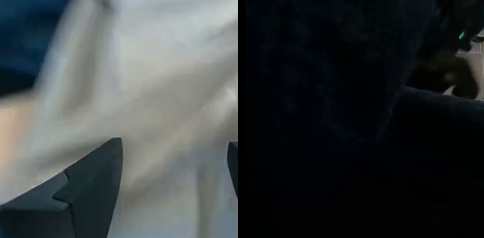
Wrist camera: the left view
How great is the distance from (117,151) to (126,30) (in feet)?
0.44

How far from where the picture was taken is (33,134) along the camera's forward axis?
157mm

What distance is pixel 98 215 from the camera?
0.256 ft

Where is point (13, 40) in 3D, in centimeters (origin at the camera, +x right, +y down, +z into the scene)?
(-6.0, -4.5, 15.1)

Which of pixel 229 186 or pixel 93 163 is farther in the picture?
pixel 229 186

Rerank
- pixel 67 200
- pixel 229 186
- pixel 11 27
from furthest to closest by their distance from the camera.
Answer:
pixel 229 186, pixel 11 27, pixel 67 200

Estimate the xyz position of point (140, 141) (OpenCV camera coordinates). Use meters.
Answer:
(0.016, 0.017, 0.184)

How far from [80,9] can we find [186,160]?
0.452 ft

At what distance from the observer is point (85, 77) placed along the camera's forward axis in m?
0.18

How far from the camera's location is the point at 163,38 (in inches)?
8.49

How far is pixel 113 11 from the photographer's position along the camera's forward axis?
199 mm

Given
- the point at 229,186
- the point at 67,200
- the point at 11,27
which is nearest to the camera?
the point at 67,200

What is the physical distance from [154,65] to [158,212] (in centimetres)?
11.4

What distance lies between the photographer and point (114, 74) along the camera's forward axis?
188 millimetres

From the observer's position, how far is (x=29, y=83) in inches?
6.40

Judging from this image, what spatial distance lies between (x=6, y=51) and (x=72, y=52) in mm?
41

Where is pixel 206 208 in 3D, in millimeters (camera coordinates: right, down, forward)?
(69, 71, 194)

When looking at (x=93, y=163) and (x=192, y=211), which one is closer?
(x=93, y=163)

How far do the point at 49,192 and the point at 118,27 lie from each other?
0.534 feet

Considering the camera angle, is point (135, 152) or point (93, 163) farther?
point (135, 152)

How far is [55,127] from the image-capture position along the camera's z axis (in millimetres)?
161

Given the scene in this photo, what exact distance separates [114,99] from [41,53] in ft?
0.19

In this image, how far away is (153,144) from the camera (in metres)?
0.19
